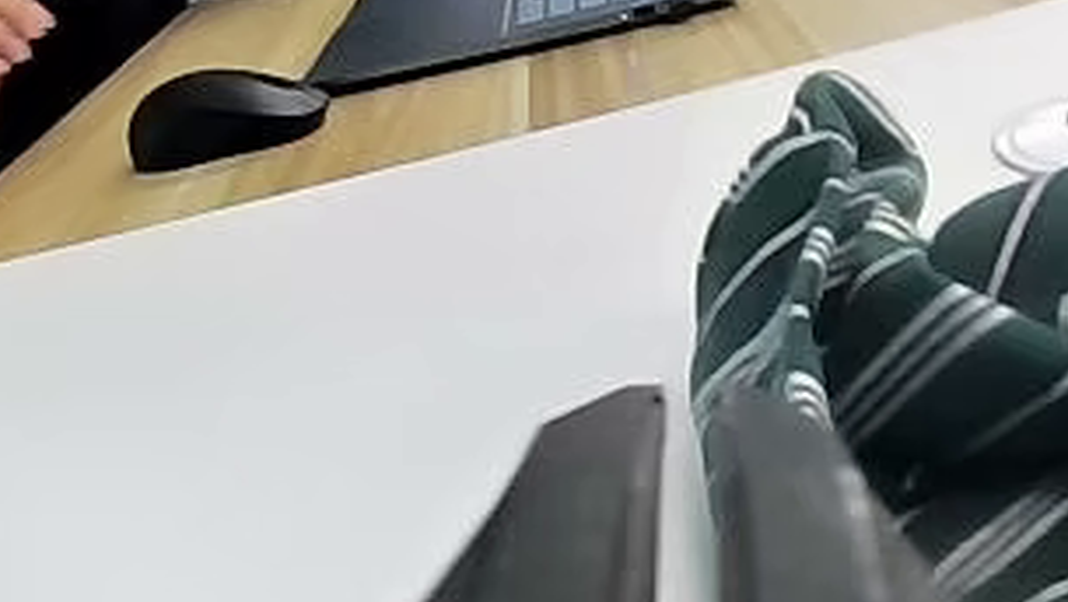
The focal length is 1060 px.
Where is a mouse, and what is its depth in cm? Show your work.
Position in the image: (211, 113)
Edge pixels: (129, 134), (317, 90)
Size in the image = sqrt((317 - 129)^2 + (134 - 90)^2) = 193 px
True size: about 8.8 cm
Depth = focal length * true size / size in the image = 1060 * 8.8 / 193 = 48.3 cm
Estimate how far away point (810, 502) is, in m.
0.075
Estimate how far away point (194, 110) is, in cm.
47.7
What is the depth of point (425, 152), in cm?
42.4
